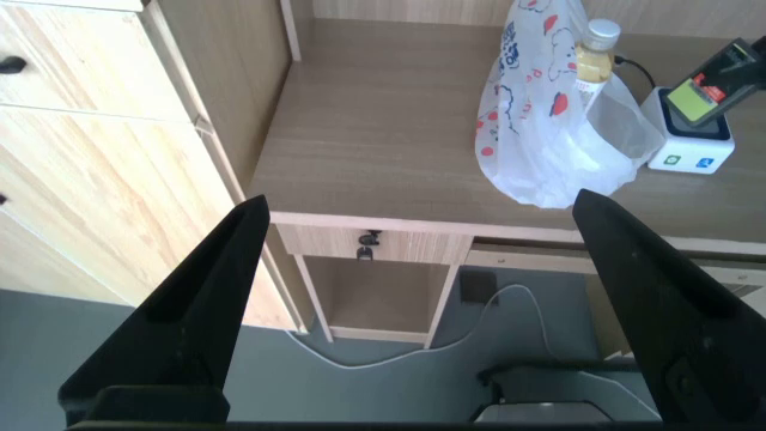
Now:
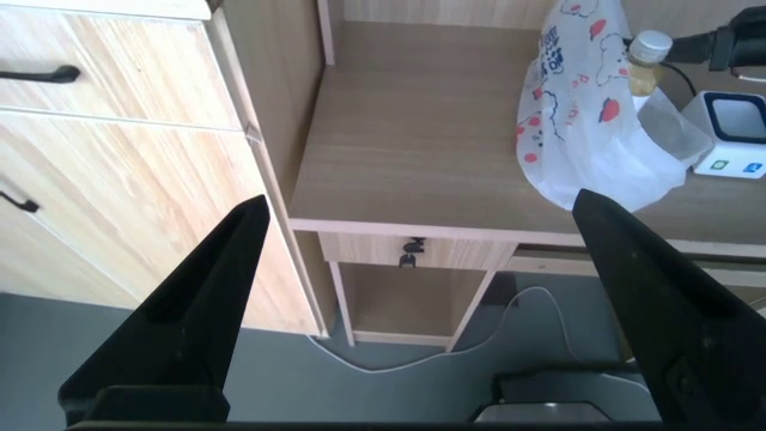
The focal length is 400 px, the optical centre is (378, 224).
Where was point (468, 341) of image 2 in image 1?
[445, 338]
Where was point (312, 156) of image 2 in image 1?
[272, 149]
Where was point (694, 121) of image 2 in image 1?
[648, 116]
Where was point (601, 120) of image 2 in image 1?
[552, 114]
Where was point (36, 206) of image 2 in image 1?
[3, 198]
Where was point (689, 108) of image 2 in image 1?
[647, 103]
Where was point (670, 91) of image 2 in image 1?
[632, 86]
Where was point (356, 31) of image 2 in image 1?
[325, 28]
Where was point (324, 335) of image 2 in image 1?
[303, 331]
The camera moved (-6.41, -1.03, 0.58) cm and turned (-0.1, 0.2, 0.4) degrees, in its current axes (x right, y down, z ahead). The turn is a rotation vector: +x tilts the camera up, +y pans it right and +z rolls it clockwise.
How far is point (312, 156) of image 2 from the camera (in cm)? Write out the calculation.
Match in image 1: (272, 149)
Lens distortion: small
Corrected for the turn = (272, 149) rotated by (0.1, -0.2, -0.4) degrees = (270, 149)
Disparity in x = 270 - 312 = -42 px
Pixels from centre = 270 - 378 = -108 px
Depth = (focal length * move right - pixels from centre * move ahead) / disparity = (400 * (-6.41) - (-108) * 0.58) / (-42) = (-2564 - (-62.64)) / (-42) = -2501.36 / (-42) = 59.6 cm
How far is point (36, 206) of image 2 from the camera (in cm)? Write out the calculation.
Match in image 1: (3, 198)
Lens distortion: small
Corrected for the turn = (3, 198) rotated by (0.1, -0.2, -0.4) degrees = (0, 200)
Disparity in x = 0 - 36 = -36 px
Pixels from centre = 0 - 378 = -378 px
Depth = (focal length * move right - pixels from centre * move ahead) / disparity = (400 * (-6.41) - (-378) * 0.58) / (-36) = (-2564 - (-219.24)) / (-36) = -2344.76 / (-36) = 65.1 cm
